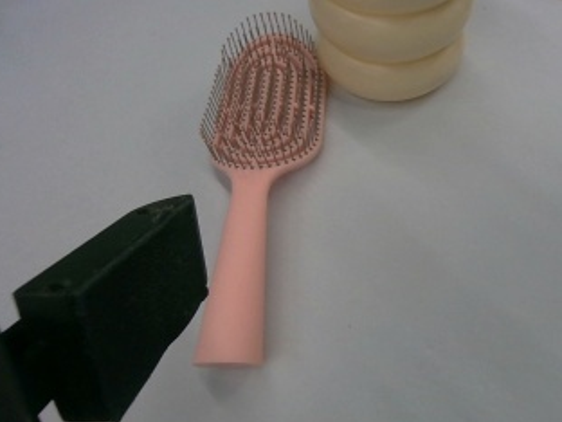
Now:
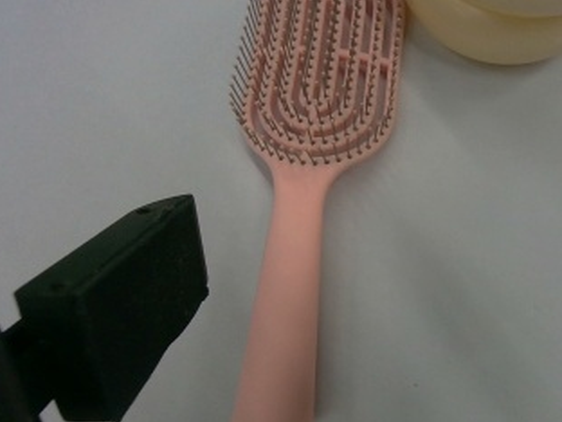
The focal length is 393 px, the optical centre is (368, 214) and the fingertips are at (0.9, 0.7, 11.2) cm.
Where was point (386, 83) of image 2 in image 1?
[313, 120]
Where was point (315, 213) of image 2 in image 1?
[261, 198]
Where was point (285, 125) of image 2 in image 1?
[240, 148]
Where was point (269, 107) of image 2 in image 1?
[229, 140]
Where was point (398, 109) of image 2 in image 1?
[324, 135]
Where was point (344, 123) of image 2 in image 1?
[283, 144]
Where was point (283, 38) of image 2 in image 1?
[240, 100]
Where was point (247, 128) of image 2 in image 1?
[213, 153]
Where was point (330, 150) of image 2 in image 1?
[272, 160]
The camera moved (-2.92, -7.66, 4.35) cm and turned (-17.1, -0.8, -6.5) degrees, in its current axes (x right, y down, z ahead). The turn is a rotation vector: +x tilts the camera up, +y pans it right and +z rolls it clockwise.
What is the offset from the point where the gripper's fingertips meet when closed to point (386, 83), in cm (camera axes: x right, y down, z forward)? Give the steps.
Same point in image 1: (313, 120)
Lens distortion: small
Without the rotation = (313, 120) rotated by (17.1, 0.8, 6.5) degrees = (331, -24)
Shift in y = -24 - 83 = -107 px
Pixels from centre = -24 - 214 = -238 px
Depth = (focal length * move down - pixels from centre * move ahead) / shift = (393 * (-7.66) - (-238) * 4.35) / (-107) = (-3010.38 - (-1035.3)) / (-107) = -1975.08 / (-107) = 18.5 cm
Right of the camera = (x - centre x) * depth / focal length = (386 - 368) * 18.5 / 393 = 0.8 cm
Down from the camera = (y - centre y) * depth / focal length = (83 - 214) * 18.5 / 393 = -6.2 cm
Offset = (right, down, depth) - fingertips = (0.8, -6.2, 18.5) - (0.9, 0.7, 11.2) = (-0.1, -6.9, 7.3) cm
Between the fingers? no
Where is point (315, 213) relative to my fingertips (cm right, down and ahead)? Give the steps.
Same point in image 1: (261, 198)
Lens distortion: small
Without the rotation = (261, 198) rotated by (17.1, 0.8, 6.5) degrees = (270, 63)
Shift in y = 63 - 213 = -150 px
Pixels from centre = 63 - 214 = -151 px
Depth = (focal length * move down - pixels from centre * move ahead) / shift = (393 * (-7.66) - (-151) * 4.35) / (-150) = (-3010.38 - (-656.85)) / (-150) = -2353.53 / (-150) = 15.7 cm
Right of the camera = (x - centre x) * depth / focal length = (315 - 368) * 15.7 / 393 = -2.1 cm
Down from the camera = (y - centre y) * depth / focal length = (213 - 214) * 15.7 / 393 = 0.0 cm
Offset = (right, down, depth) - fingertips = (-2.1, 0.0, 15.7) - (0.9, 0.7, 11.2) = (-3.0, -0.7, 4.5) cm
Between the fingers? no
